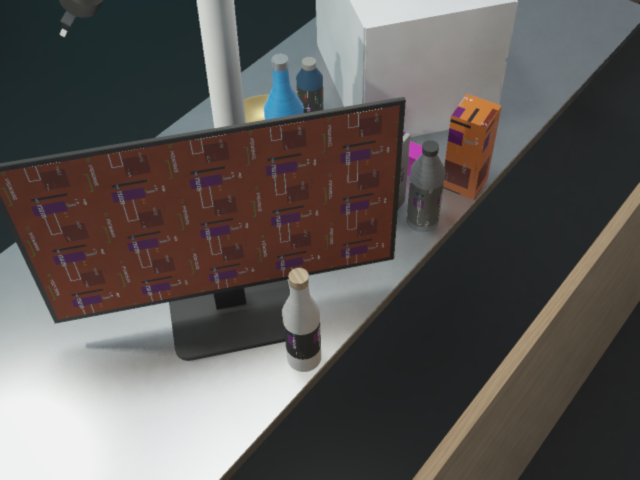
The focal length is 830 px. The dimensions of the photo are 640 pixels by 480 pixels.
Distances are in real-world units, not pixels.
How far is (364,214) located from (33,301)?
2.102 ft

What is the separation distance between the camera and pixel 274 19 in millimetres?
3123

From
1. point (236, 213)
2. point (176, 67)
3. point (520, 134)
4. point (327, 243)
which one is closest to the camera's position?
point (236, 213)

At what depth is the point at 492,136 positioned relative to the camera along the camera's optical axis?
5.176 feet

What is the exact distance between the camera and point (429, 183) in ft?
4.925

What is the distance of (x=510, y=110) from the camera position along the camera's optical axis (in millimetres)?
1827

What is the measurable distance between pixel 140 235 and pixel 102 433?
337 millimetres

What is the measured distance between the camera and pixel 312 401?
81.73 inches

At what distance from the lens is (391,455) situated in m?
1.978

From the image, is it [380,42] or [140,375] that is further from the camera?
[380,42]

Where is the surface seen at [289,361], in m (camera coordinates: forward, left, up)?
(1.407, 0.052, -0.207)

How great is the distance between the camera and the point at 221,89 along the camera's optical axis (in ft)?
4.300

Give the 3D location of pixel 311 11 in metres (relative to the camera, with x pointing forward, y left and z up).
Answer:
(3.151, 0.032, 0.873)

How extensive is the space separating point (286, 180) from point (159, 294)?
12.59 inches

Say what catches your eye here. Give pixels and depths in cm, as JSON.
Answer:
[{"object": "monitor", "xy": [209, 220], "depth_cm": 129.0}, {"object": "box", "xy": [470, 145], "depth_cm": 155.8}]

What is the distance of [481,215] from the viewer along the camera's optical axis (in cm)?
246.4

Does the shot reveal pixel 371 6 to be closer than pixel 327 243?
No

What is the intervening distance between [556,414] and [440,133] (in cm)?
71.5
